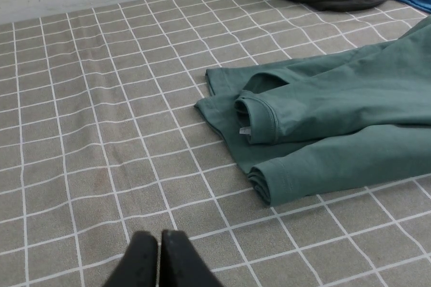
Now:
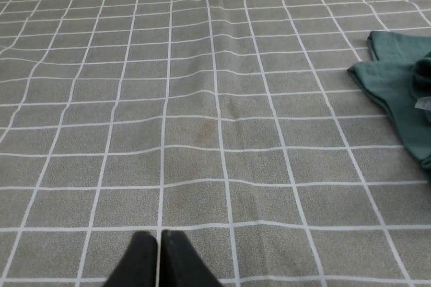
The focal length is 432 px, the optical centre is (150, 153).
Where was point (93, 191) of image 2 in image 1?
[22, 251]
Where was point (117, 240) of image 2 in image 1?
[51, 286]
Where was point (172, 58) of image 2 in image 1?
[60, 115]
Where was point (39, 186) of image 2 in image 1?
out of view
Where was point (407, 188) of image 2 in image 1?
[241, 195]
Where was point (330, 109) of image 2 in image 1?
[185, 142]
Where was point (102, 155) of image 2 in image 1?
[22, 218]
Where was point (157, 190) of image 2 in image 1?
[73, 237]
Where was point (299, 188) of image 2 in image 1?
[173, 211]
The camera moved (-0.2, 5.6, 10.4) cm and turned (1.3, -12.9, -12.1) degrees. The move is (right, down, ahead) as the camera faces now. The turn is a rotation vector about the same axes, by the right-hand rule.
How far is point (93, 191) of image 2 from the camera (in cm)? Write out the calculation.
Same point in image 1: (22, 251)
Lens distortion: small
Corrected for the turn = (22, 251) rotated by (-1.3, 12.9, 12.1) degrees = (104, 239)
Disparity in y = 239 - 191 = 48 px
Pixels from centre = 239 - 153 = 86 px
Depth = (focal length * move down - pixels from centre * move ahead) / disparity = (432 * 5.6 - 86 * 10.4) / 48 = (2419.2 - 894.4) / 48 = 1524.8 / 48 = 31.8 cm
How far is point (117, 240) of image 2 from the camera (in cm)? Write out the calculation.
Same point in image 1: (51, 286)
Lens distortion: small
Corrected for the turn = (51, 286) rotated by (-1.3, 12.9, 12.1) degrees = (123, 279)
Disparity in y = 279 - 240 = 39 px
Pixels from centre = 279 - 153 = 126 px
Depth = (focal length * move down - pixels from centre * move ahead) / disparity = (432 * 5.6 - 126 * 10.4) / 39 = (2419.2 - 1310.4) / 39 = 1108.8 / 39 = 28.4 cm
